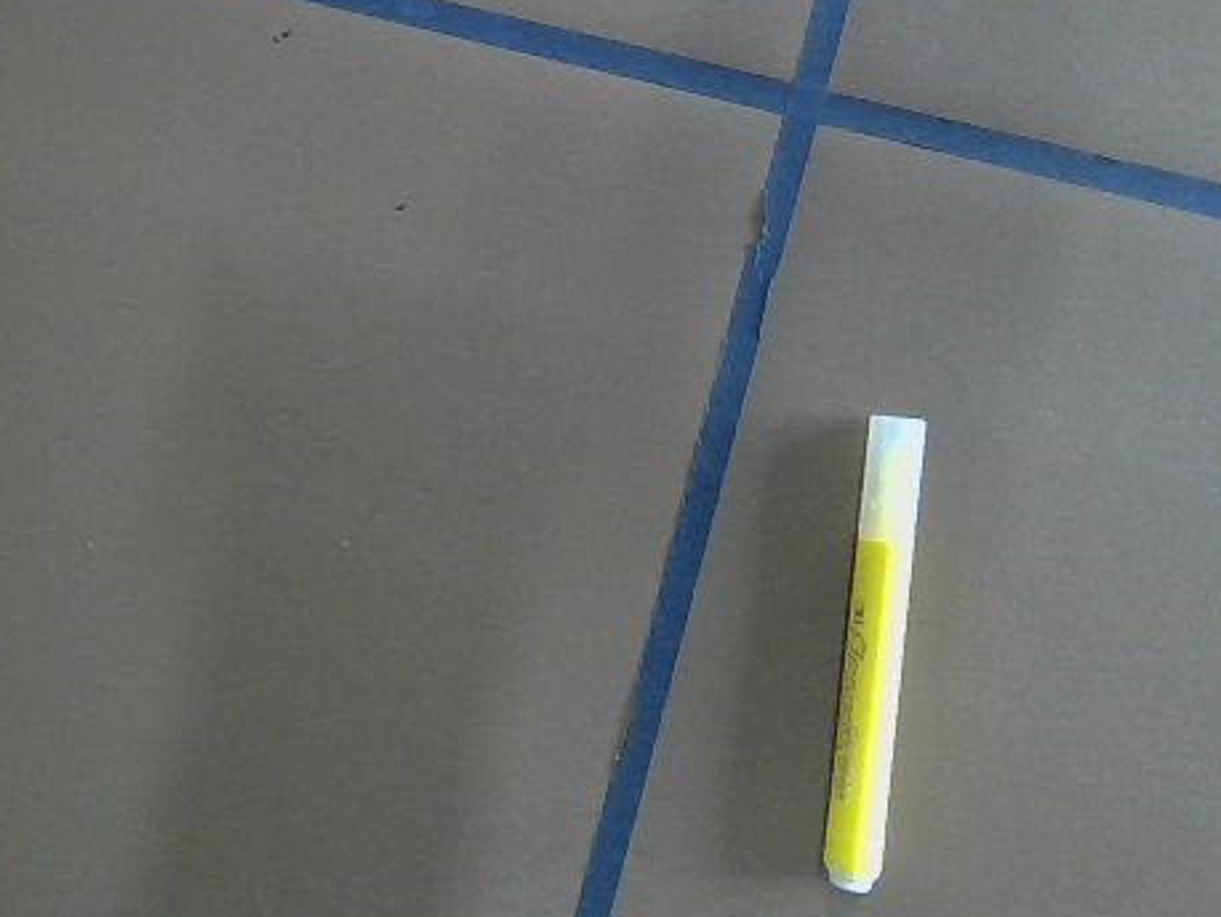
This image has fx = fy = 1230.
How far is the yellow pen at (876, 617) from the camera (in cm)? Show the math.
Physical size ≈ 13.4 cm
Edge pixels: (849, 891), (897, 416)
Size in pixels = sqrt((897 - 849)^2 + (891 - 416)^2) = 477 px
Distance from the camera = focal length * physical size / size in pixels = 1230 * 13.4 / 477 = 34.6 cm
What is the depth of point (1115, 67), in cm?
36.4
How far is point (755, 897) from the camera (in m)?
0.358
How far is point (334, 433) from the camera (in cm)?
37.4
